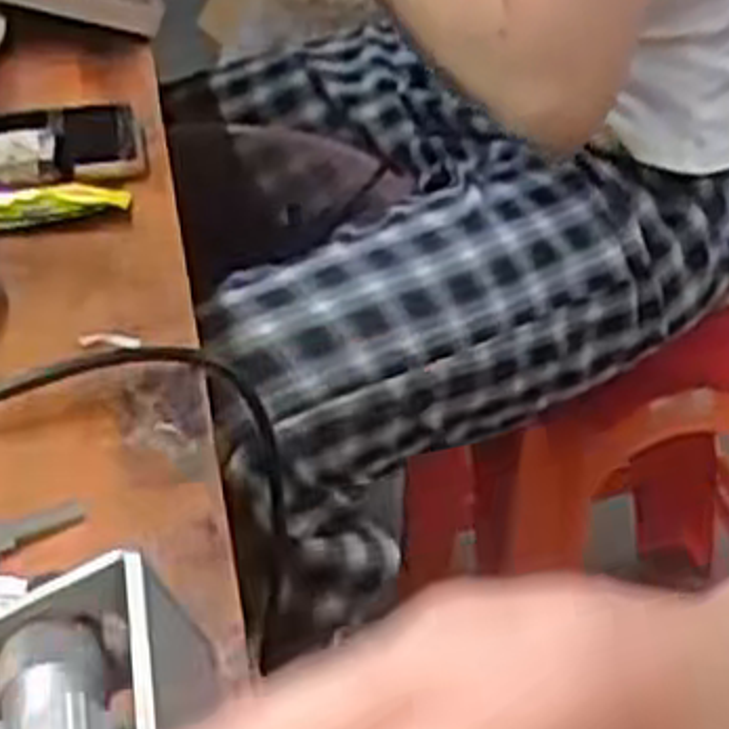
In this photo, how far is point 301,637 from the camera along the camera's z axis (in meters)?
0.765

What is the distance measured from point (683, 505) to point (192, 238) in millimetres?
588

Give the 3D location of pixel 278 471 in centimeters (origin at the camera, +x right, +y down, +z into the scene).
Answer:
(-4.3, 5.3, 72.7)

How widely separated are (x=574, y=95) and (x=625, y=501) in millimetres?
688

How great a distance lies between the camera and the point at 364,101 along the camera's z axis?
3.675 feet

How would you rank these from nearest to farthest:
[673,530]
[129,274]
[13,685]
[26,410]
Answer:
1. [13,685]
2. [26,410]
3. [129,274]
4. [673,530]

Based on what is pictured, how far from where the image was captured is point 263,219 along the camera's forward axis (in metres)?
1.231

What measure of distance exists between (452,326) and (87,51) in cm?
24.9

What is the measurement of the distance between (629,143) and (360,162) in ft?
0.997

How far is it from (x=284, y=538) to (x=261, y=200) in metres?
0.544

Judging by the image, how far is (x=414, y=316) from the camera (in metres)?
0.774

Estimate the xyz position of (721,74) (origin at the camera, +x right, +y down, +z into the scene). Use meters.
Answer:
(0.226, -0.183, 0.921)

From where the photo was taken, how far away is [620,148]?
918mm

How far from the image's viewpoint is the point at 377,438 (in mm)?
778

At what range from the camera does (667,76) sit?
896 millimetres

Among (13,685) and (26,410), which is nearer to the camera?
(13,685)

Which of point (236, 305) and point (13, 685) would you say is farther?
point (236, 305)

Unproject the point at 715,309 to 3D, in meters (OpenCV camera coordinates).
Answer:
(0.247, -0.039, 1.013)

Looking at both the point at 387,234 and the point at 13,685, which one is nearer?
the point at 13,685

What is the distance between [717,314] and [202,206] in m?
0.436

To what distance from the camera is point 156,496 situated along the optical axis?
1.604 feet

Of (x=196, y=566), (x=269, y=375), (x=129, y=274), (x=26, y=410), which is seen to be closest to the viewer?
(x=196, y=566)

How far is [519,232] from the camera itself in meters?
0.844
